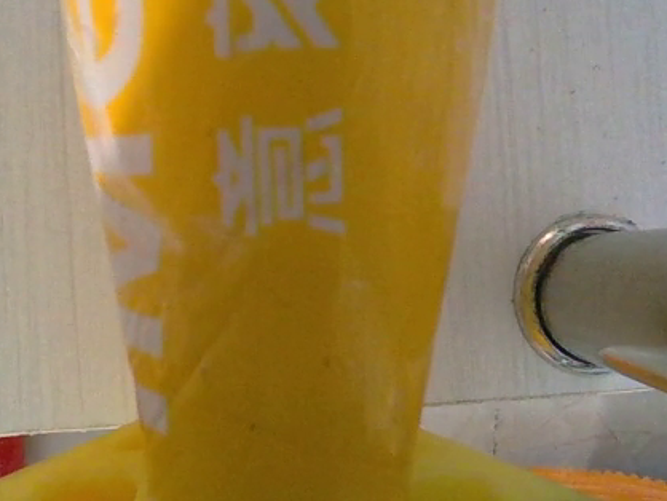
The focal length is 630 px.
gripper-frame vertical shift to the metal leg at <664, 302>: 2.1 centimetres up
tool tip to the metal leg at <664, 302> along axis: 0.7 centimetres
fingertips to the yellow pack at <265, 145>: 5.9 centimetres
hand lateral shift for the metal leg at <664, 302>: 5.7 centimetres to the right
